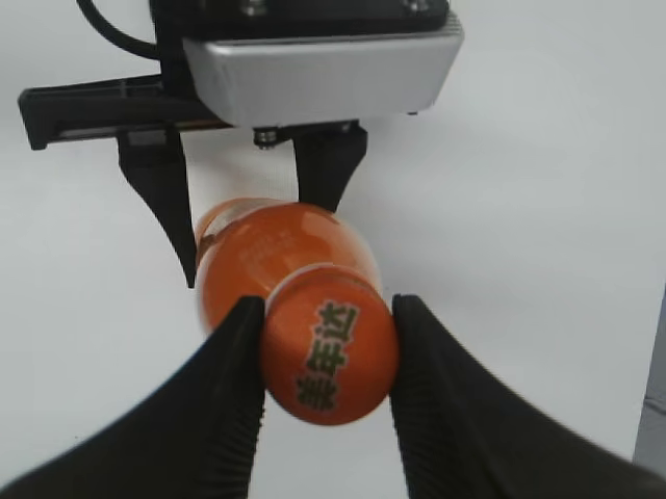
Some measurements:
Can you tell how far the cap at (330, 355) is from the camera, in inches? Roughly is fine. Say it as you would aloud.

Four inches.

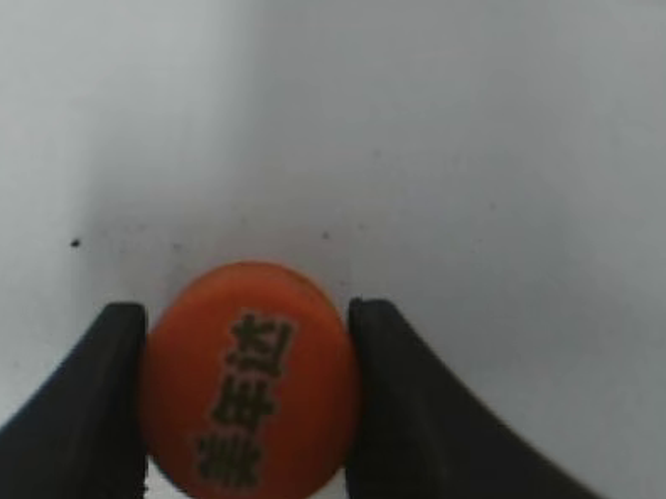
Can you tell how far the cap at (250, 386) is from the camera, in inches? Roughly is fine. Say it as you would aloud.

Four inches.

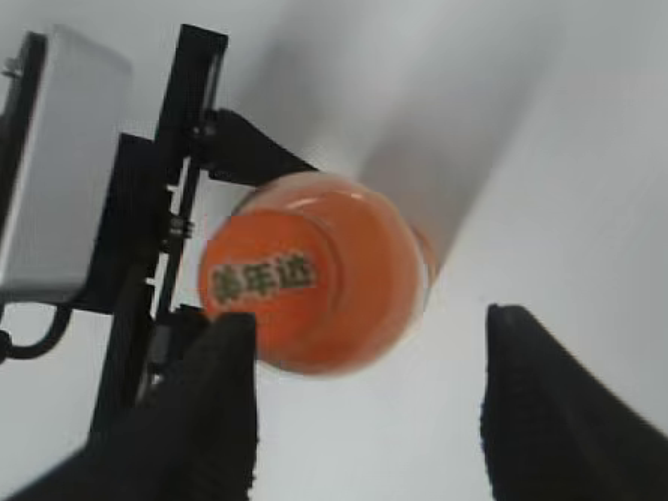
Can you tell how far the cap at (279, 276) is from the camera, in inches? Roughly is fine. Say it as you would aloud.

Six inches.

